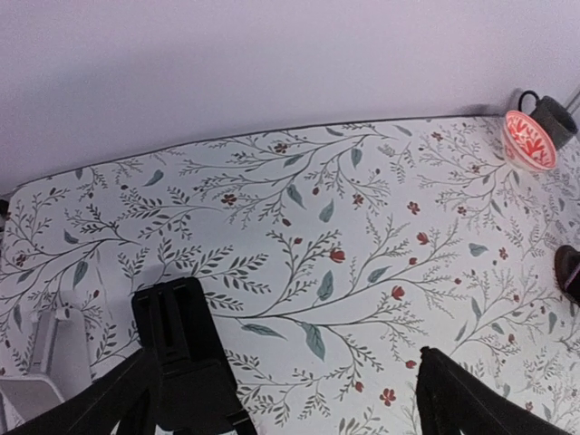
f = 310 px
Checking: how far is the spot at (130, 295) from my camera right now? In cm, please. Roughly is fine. 26 cm
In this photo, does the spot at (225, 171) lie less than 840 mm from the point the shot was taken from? yes
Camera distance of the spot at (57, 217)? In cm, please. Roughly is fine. 29 cm
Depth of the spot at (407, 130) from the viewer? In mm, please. 410 mm
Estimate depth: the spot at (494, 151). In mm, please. 418 mm
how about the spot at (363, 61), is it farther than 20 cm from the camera yes
